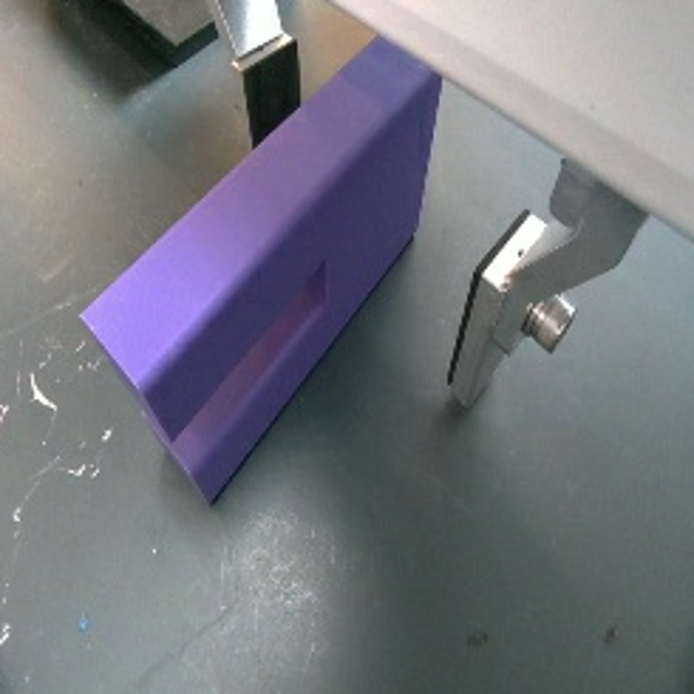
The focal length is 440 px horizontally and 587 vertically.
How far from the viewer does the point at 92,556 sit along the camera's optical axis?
116 millimetres

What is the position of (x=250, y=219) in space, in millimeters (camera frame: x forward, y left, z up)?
(93, 20, 20)

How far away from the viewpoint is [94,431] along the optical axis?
13.0 centimetres

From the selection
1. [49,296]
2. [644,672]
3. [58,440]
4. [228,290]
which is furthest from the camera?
[49,296]

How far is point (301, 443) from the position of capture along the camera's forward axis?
0.130 meters

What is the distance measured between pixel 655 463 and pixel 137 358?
5.50 inches

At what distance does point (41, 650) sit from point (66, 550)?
0.70 inches

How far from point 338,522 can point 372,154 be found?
7.3 centimetres

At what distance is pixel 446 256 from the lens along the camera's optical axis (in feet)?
0.520

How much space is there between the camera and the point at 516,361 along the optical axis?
0.142m

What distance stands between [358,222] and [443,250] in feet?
0.169

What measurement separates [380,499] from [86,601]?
0.079 metres

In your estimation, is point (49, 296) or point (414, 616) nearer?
point (414, 616)

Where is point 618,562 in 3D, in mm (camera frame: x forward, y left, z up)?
(118, -73, -43)

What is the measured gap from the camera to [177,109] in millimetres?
188

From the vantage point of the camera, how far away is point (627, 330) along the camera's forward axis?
0.484 ft

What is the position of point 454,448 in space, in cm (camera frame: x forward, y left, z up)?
(13.0, -3.2, -2.2)

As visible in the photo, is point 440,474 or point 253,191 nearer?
point 253,191

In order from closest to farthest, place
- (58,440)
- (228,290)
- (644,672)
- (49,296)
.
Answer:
1. (228,290)
2. (644,672)
3. (58,440)
4. (49,296)

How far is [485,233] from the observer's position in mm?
163

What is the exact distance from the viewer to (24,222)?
162mm

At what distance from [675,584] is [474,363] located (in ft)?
0.220
